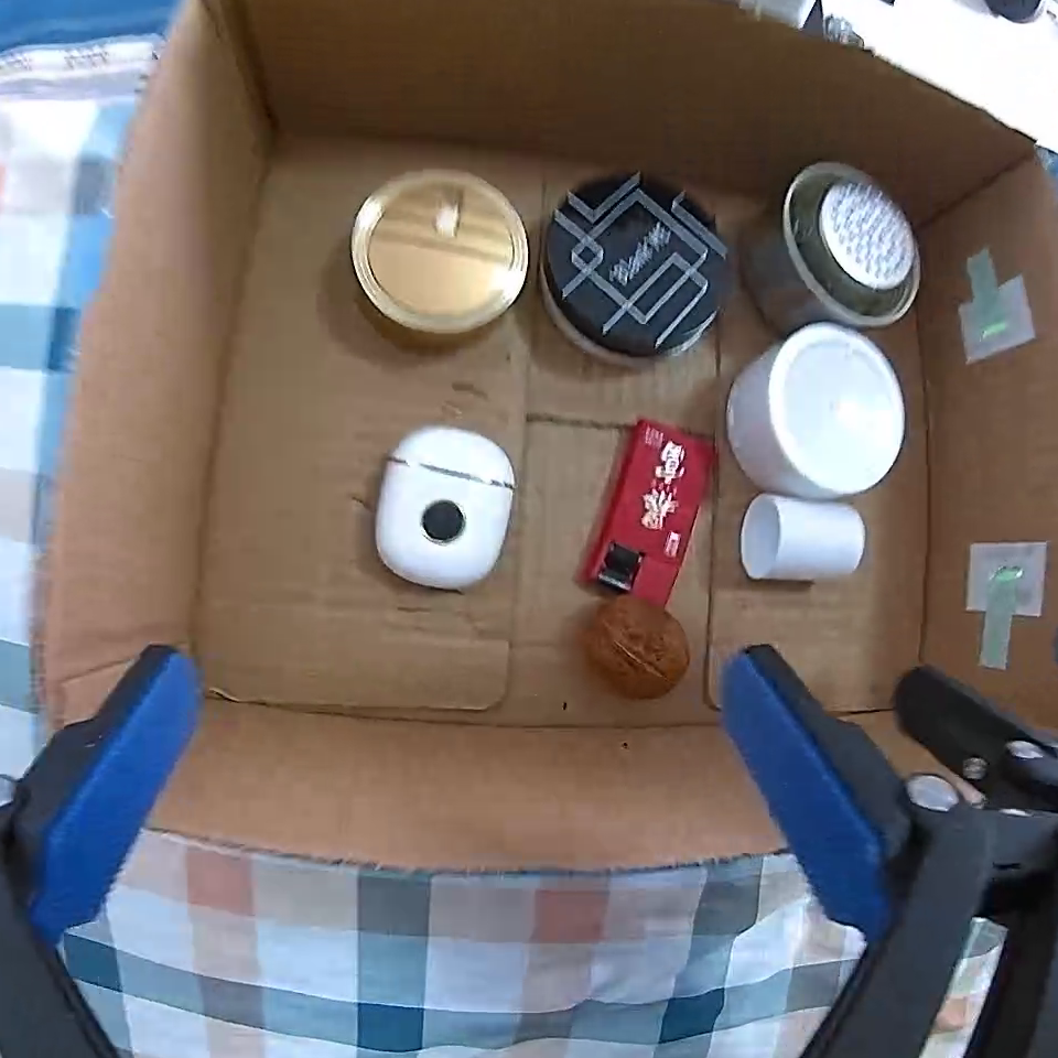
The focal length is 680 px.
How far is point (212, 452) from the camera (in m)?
0.24
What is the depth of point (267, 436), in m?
0.24
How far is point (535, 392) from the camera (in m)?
0.25
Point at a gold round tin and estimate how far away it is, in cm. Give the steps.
Pixel: (436, 236)
Edge pixels: (352, 254), (527, 254)
Size in pixels = 527 - 352 = 175 px
Physical size ≈ 6.1 cm
Distance = focal length * physical size / size in pixels = 680 * 6.1 / 175 = 23.7 cm
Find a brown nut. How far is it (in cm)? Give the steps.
Pixel: (638, 649)
Edge pixels: (605, 677), (669, 613)
Size in pixels = sqrt((669 - 605)^2 + (677 - 613)^2) = 91 px
Physical size ≈ 3.2 cm
Distance = focal length * physical size / size in pixels = 680 * 3.2 / 91 = 23.9 cm
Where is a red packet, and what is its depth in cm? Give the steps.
Pixel: (657, 489)
Edge pixels: (624, 591), (679, 430)
Size in pixels = sqrt((679 - 624)^2 + (591 - 430)^2) = 170 px
Physical size ≈ 6.5 cm
Distance = focal length * physical size / size in pixels = 680 * 6.5 / 170 = 26.0 cm
